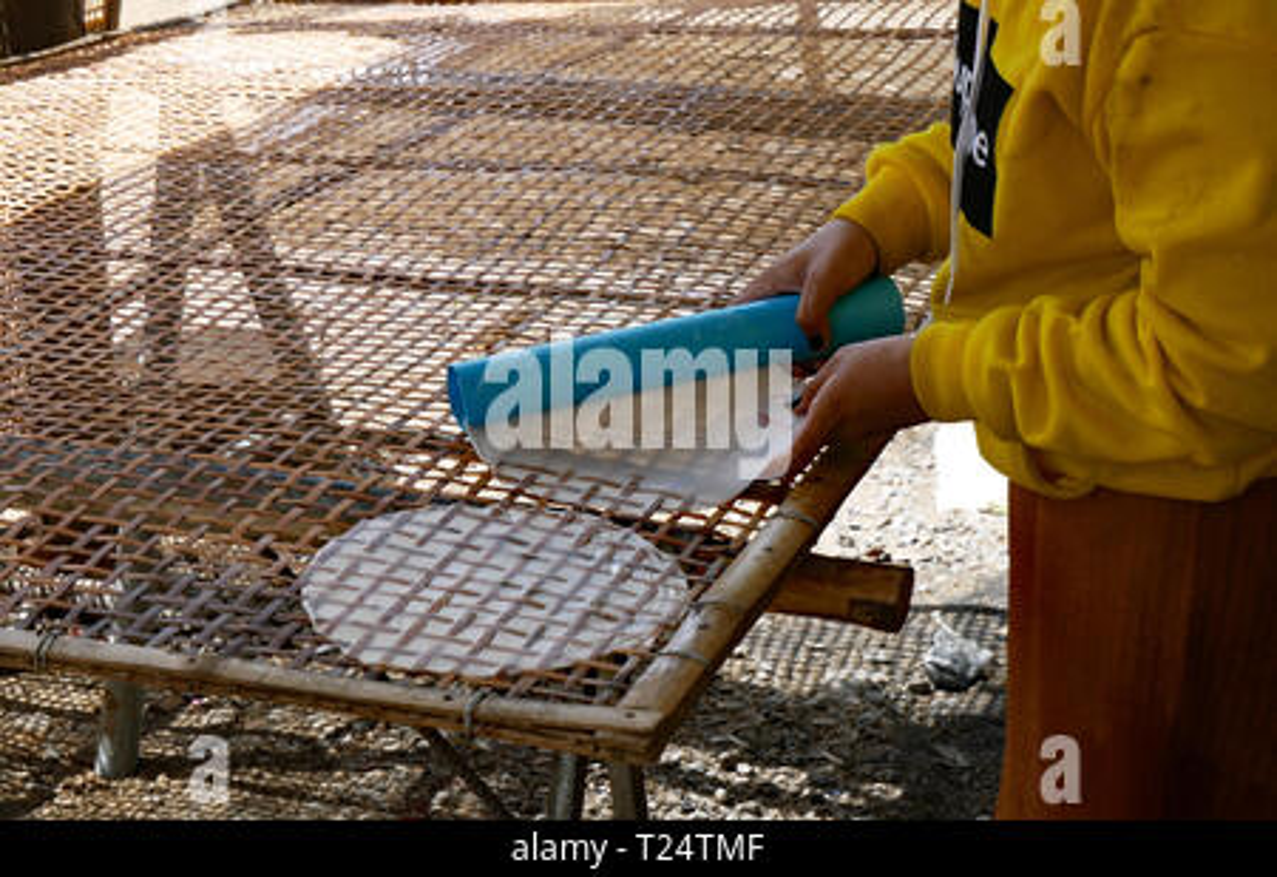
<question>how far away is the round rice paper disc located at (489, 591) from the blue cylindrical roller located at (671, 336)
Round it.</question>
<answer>1 foot</answer>
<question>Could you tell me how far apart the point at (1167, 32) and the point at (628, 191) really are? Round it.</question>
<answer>3 feet</answer>
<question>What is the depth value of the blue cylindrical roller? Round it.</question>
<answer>6 feet</answer>
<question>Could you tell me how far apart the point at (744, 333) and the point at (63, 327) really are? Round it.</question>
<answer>2 feet</answer>
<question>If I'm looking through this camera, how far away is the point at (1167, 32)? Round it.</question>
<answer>5 feet</answer>
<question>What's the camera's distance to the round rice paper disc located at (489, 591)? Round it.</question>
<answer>6 feet</answer>
